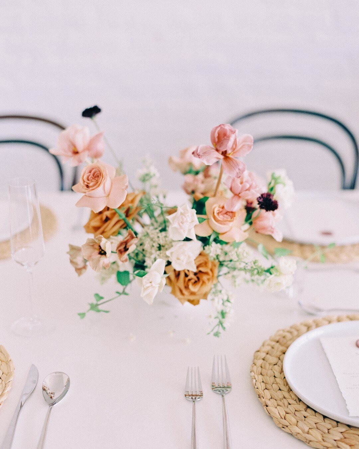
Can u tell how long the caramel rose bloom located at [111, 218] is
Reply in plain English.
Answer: Somewhere around 0.100 m.
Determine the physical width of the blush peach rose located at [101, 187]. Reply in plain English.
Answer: My estimate is 0.076 m.
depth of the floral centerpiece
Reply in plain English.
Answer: Depth: 0.968 m.
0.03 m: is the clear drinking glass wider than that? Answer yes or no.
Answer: Yes.
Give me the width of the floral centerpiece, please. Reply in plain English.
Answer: 0.327 m, roughly.
